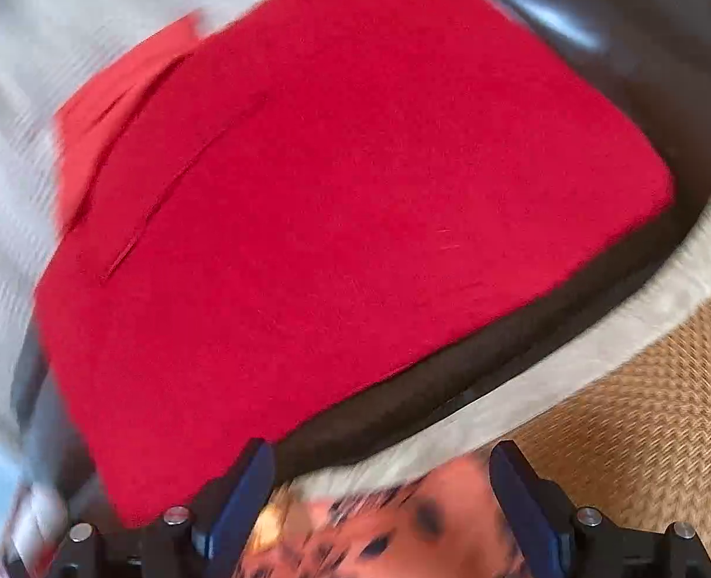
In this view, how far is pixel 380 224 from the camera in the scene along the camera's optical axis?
29.0cm

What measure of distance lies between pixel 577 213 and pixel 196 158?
1.206ft

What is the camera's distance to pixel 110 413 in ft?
1.288

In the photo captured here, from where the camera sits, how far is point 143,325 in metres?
0.373

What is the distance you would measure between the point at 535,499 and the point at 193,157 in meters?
0.407

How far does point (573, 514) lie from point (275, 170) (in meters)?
0.329

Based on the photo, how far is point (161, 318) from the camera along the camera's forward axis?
0.363 metres

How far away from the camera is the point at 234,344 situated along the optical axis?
330mm

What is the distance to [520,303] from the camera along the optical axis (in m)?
0.260

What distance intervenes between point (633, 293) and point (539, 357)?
9.9 cm

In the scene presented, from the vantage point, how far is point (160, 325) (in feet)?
1.193

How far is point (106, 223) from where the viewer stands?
40.3 cm

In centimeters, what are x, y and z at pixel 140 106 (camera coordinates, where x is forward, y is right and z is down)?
(39.0, -29.3, -26.3)

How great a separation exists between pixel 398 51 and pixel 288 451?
0.394m

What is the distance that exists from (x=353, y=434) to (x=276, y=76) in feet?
1.174

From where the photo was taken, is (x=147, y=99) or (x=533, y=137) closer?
(x=533, y=137)

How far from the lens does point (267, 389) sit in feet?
1.049

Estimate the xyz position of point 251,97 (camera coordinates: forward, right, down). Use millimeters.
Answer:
(329, -107, -202)

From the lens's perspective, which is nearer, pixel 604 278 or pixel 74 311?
pixel 604 278

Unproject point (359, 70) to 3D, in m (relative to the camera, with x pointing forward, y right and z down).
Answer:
(0.299, 0.000, -0.208)

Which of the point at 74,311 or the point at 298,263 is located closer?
the point at 298,263
